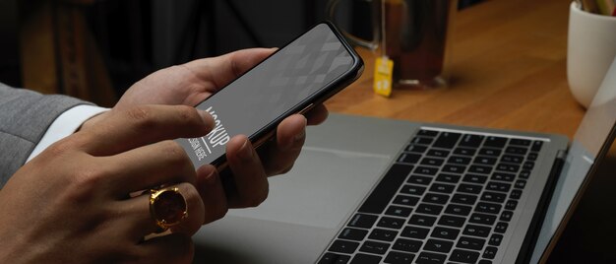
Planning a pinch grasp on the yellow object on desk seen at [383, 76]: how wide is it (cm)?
Approximately 1.5 cm

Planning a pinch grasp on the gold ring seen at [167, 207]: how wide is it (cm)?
Approximately 2.2 cm

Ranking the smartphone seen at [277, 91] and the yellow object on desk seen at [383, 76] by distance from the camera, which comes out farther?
The yellow object on desk

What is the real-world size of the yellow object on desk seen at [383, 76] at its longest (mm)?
Approximately 33 mm

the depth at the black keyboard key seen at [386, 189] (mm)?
Approximately 948 mm

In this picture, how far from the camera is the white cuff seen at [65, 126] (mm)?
Approximately 984 mm

